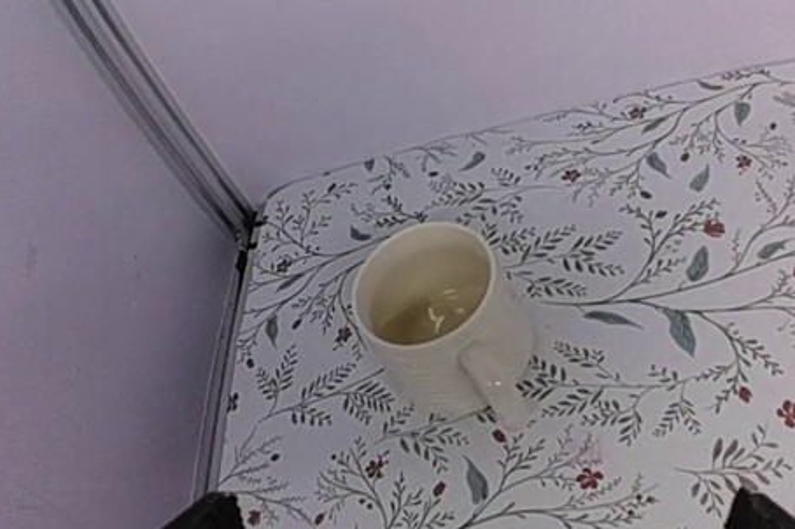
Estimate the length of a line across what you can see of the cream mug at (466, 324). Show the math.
True size ~ 8.7 cm
Opposite edges: (387, 371), (515, 296)
Size in pixels = sqrt((515 - 387)**2 + (371 - 296)**2) = 148 px
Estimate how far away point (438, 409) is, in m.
0.368
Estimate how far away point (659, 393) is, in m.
0.349
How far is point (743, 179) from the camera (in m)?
0.436
